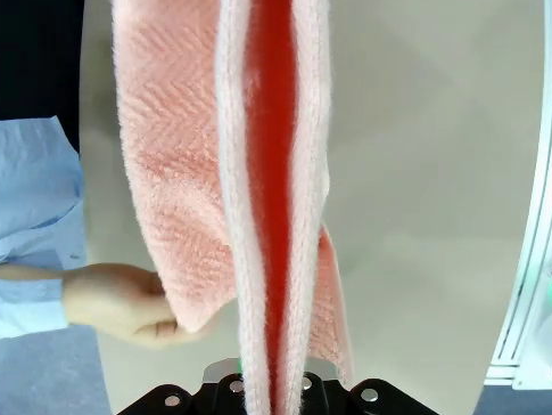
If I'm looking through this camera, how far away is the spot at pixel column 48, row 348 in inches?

69.0

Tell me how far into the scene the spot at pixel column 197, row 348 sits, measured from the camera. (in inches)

22.1

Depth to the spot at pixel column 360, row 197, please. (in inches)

18.9

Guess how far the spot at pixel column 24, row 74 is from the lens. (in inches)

16.2

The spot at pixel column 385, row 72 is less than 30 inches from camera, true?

yes

